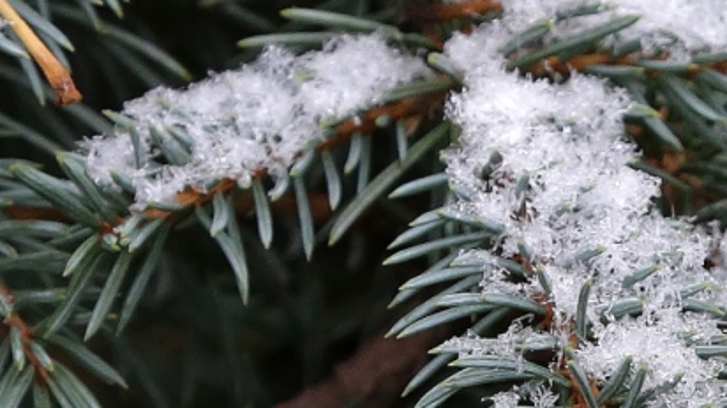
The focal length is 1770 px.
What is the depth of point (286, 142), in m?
0.30
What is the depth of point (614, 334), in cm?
26.8
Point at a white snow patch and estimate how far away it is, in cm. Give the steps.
Location: (246, 117)
Edge pixels: (90, 173), (415, 57)
Size in pixels = √((415 − 90)² + (173 − 57)²) = 345 px
Real size ≈ 5.9 cm
Distance = focal length × real size / size in pixels = 1770 × 5.9 / 345 = 30.3 cm
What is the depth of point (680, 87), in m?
0.31
